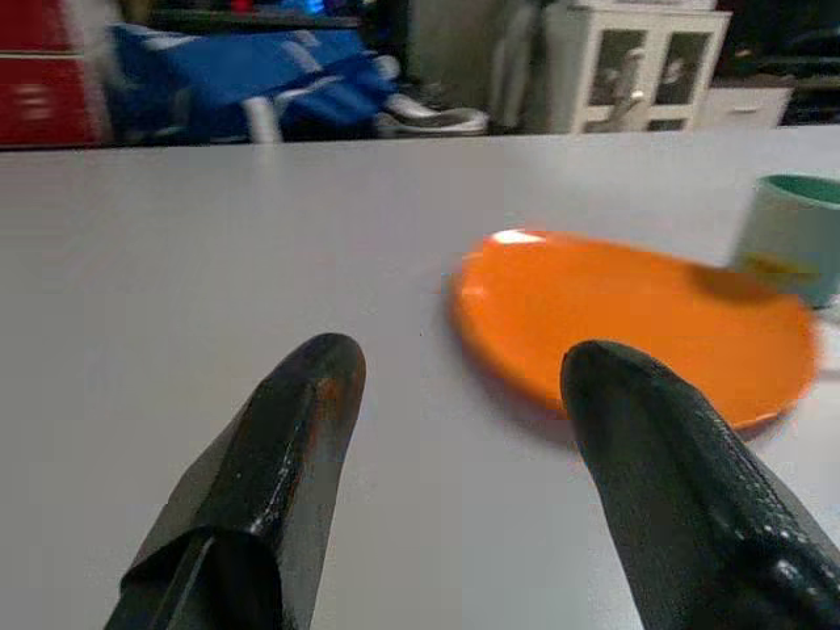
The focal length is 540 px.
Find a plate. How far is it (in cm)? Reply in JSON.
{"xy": [696, 307], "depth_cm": 36.9}
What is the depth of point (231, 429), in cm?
7.0
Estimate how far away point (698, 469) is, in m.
0.06
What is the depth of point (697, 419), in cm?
7.1
